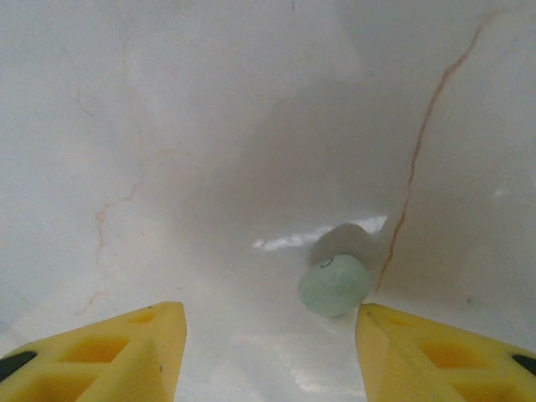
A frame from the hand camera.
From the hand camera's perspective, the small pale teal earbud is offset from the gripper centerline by 1 centimetre up.
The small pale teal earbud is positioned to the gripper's right.
